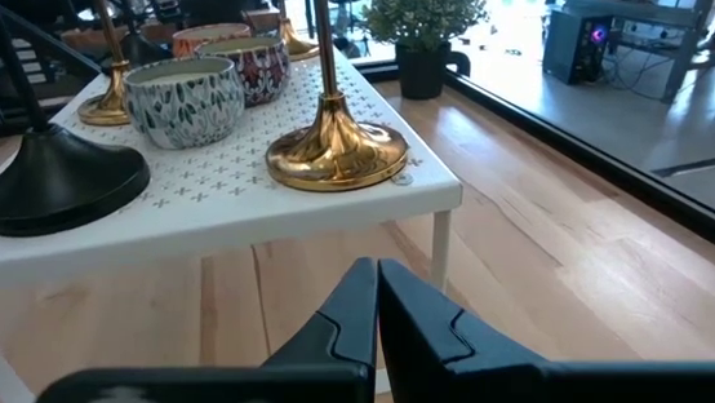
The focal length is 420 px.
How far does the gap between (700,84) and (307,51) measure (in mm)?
3820

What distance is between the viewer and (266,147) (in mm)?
211

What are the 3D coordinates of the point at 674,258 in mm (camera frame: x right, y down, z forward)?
(251, 46, 337)

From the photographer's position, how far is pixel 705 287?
0.311m

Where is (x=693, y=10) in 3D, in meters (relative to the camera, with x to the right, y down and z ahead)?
(1.970, -1.115, 2.547)

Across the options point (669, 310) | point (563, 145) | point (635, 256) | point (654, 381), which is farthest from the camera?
point (563, 145)

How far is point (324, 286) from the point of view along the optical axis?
1.060 feet

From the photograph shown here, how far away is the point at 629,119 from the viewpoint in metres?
2.720

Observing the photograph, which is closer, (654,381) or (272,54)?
(654,381)

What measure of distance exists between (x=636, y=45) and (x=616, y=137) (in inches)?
41.10

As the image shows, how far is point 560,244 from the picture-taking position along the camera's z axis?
0.357 m

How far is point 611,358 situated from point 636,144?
8.649 ft

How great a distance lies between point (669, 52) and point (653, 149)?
101.2 cm

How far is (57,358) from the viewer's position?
0.271m

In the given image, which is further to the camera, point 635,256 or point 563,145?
point 563,145

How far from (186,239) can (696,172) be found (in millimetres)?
2655

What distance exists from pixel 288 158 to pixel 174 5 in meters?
0.430

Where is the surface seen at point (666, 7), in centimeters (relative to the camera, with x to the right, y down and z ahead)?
(189.3, -119.0, 265.5)

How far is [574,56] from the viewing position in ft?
10.671

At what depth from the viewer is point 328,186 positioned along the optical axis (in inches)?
6.68

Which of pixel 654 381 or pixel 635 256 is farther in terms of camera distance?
pixel 635 256

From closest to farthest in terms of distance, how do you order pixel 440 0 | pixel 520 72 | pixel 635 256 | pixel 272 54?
pixel 272 54 → pixel 635 256 → pixel 440 0 → pixel 520 72

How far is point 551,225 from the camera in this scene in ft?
1.249
